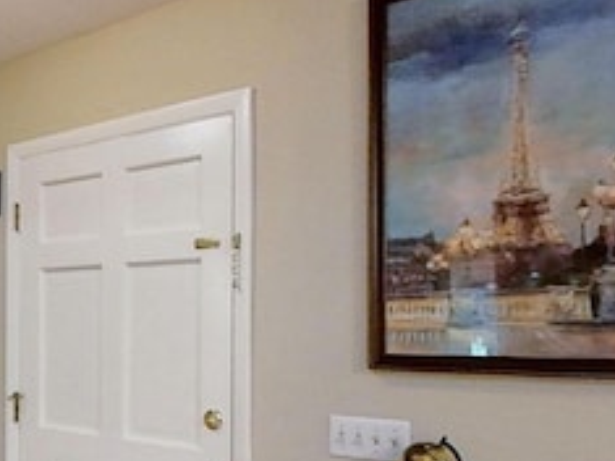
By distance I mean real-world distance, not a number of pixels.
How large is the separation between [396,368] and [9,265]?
1.51m

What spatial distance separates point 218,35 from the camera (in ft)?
6.98

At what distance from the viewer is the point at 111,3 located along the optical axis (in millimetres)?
2168

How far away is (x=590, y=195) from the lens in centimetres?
169

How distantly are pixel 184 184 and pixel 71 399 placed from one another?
35.4 inches

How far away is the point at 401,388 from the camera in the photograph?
5.87 feet

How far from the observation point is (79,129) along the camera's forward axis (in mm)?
2262

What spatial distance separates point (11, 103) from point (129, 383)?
4.17ft

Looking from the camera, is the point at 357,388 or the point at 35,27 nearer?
the point at 357,388

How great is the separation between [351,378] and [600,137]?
80cm

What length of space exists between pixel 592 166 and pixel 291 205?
0.72 meters

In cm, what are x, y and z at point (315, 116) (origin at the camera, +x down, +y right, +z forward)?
(-32, -1, 197)

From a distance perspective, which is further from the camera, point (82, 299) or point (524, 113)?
point (82, 299)

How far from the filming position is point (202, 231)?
6.70ft

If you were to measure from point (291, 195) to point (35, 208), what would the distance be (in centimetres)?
105

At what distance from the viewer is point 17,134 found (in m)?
2.40

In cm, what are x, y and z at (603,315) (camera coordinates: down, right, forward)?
(21, 62, 165)

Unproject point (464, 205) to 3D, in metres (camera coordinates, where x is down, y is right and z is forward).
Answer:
(-0.05, 0.35, 1.78)

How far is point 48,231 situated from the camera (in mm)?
2271

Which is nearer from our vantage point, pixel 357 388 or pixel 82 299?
pixel 357 388

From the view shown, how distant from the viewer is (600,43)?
174 centimetres
